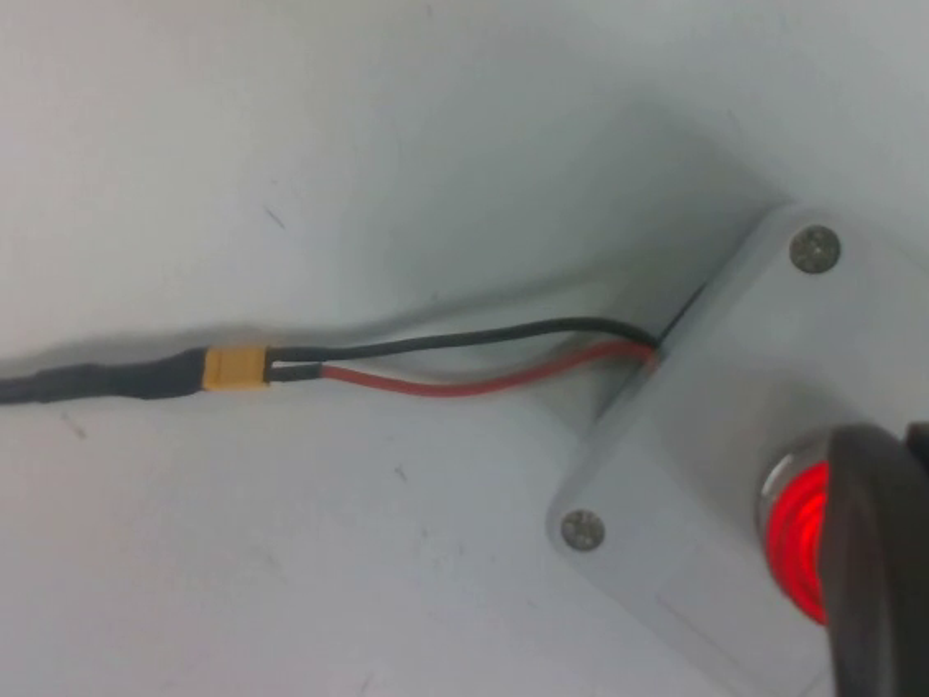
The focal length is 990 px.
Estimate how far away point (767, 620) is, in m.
0.163
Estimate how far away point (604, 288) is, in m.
0.233
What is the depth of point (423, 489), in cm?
24.7
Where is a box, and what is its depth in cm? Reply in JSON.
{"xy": [693, 434], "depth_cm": 16.2}
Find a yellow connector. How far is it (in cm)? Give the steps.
Location: (237, 372)
Edge pixels: (204, 369), (265, 369)
Size in pixels = 265 − 204 = 61 px
Physical size ≈ 1.6 cm
Depth = focal length × physical size / size in pixels = 990 × 1.6 / 61 = 26.0 cm
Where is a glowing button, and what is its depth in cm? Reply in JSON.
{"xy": [793, 541], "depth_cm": 14.5}
